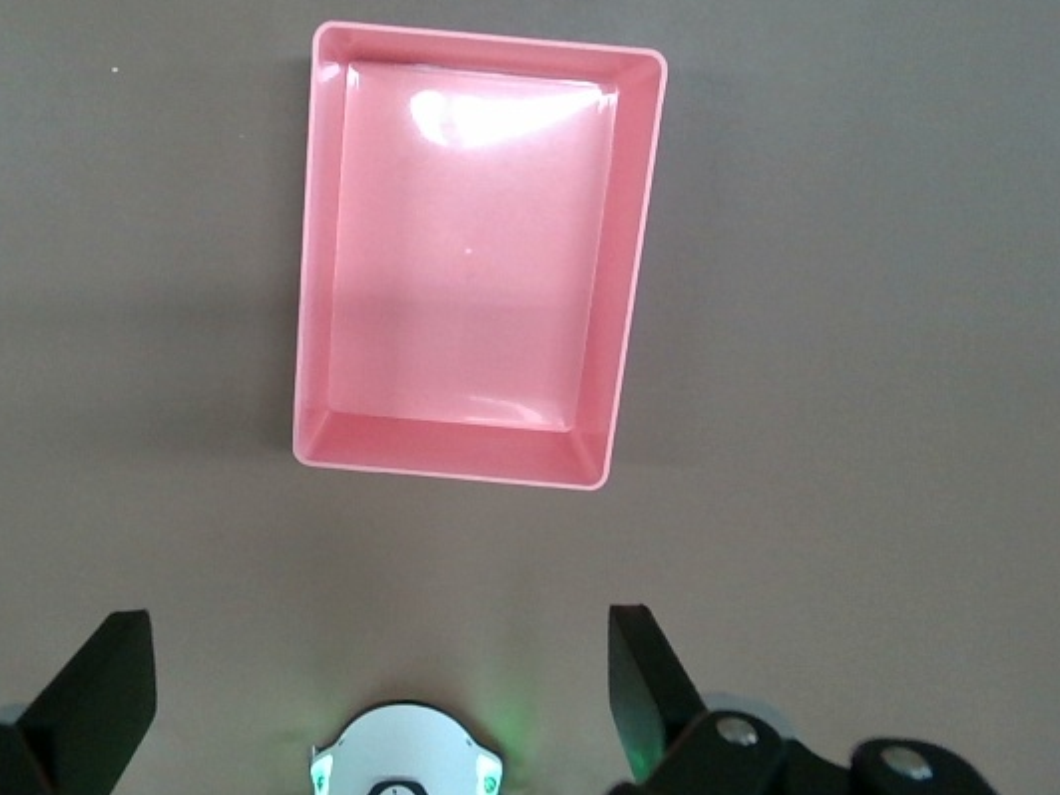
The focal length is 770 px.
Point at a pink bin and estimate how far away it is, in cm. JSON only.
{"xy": [483, 166], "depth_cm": 63.1}
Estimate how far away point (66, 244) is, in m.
0.65
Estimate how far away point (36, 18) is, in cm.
61.3
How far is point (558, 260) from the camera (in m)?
0.65
